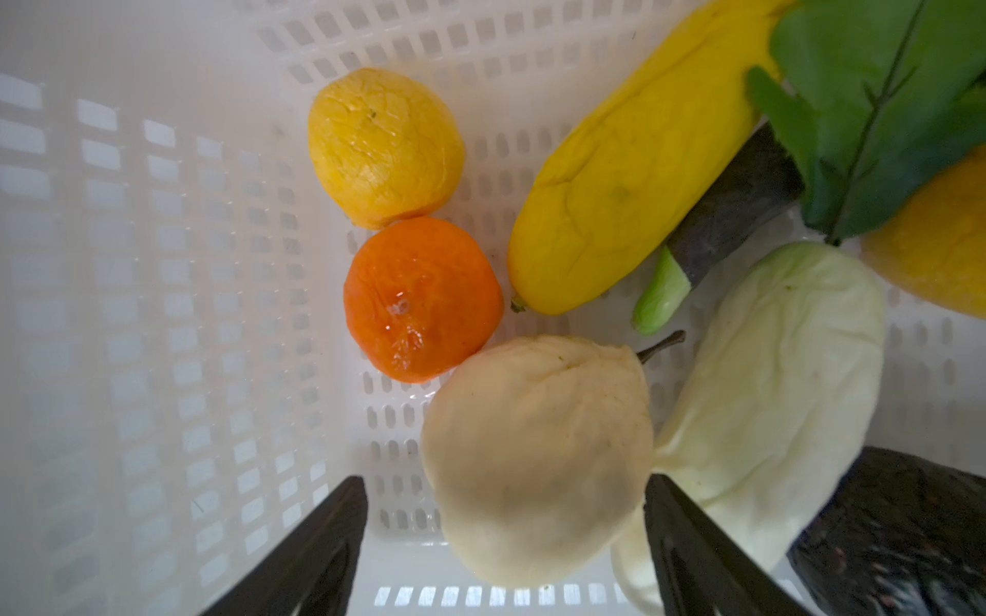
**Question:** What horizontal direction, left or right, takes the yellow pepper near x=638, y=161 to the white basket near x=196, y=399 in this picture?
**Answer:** left

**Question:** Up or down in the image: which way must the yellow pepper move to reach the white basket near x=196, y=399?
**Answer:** down

